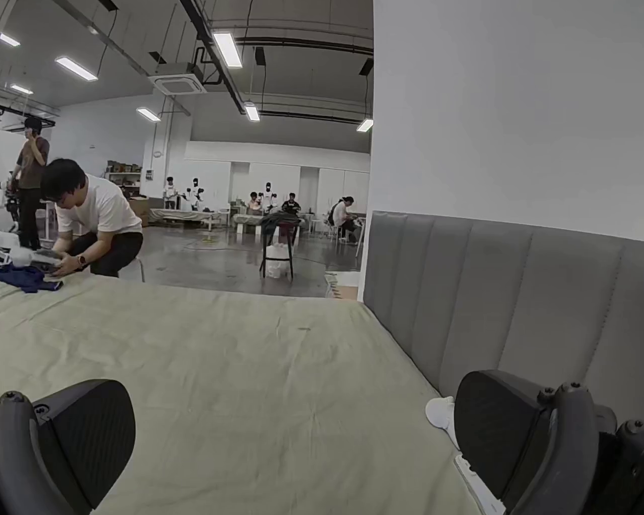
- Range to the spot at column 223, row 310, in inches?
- It's about 36.3 in away.
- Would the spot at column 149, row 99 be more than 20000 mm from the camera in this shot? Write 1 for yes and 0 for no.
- 0
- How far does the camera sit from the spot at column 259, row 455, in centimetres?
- The depth is 36.4 cm.
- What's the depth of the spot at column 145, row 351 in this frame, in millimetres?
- Estimated at 574 mm.
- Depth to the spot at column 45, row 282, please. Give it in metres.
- Approximately 0.739 m.
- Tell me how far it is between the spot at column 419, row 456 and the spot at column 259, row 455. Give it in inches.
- ~10.0 in
